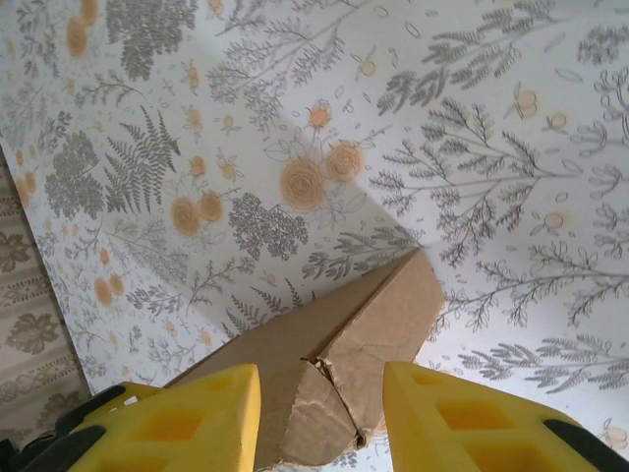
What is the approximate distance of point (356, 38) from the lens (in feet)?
0.833

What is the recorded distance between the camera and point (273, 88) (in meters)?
0.296

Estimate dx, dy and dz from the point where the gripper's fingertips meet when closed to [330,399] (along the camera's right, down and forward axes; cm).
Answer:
(0.4, 2.5, 4.8)

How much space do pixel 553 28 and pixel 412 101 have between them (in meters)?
0.081

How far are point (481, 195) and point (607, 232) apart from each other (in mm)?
68

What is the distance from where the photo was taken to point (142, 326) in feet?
1.554

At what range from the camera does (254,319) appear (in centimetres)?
36.5

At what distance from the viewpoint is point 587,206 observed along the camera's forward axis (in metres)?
0.207

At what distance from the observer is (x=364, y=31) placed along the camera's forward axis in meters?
0.250

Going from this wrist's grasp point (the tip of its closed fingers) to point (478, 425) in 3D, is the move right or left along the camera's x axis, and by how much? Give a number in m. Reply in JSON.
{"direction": "right", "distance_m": 0.029}

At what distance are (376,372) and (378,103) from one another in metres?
0.174

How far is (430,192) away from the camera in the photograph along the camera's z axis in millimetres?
251

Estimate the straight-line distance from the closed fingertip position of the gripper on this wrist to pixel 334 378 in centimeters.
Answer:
5.6

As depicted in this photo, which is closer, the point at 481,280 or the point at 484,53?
the point at 484,53

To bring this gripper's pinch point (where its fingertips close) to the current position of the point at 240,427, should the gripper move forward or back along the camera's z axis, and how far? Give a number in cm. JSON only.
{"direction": "back", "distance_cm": 2.0}

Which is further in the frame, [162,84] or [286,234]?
[162,84]

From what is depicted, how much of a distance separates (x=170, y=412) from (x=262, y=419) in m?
0.078

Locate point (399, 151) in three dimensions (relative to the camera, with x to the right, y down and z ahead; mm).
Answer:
(55, -56, 256)

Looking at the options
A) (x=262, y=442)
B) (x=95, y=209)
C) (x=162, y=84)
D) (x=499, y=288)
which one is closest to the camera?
(x=262, y=442)

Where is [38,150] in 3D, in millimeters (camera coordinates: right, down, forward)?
(-378, -115, 514)

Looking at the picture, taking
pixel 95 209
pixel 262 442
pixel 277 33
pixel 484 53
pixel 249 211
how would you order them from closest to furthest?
pixel 262 442 → pixel 484 53 → pixel 277 33 → pixel 249 211 → pixel 95 209

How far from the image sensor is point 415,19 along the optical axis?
232mm

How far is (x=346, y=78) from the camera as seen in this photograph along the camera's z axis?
0.264 m

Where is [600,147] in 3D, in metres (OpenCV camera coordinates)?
(0.148, -0.046, 0.199)

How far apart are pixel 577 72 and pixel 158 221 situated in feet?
1.238

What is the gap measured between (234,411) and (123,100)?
1.358 feet

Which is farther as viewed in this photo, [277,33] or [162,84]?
[162,84]
